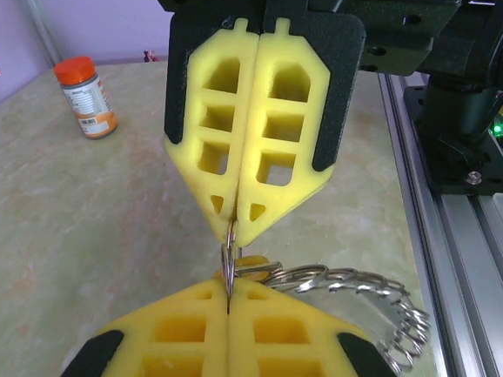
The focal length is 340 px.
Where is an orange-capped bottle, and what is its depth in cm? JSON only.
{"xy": [77, 74], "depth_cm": 45.0}
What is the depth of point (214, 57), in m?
0.09
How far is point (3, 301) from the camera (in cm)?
31.1
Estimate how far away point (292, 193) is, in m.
0.10
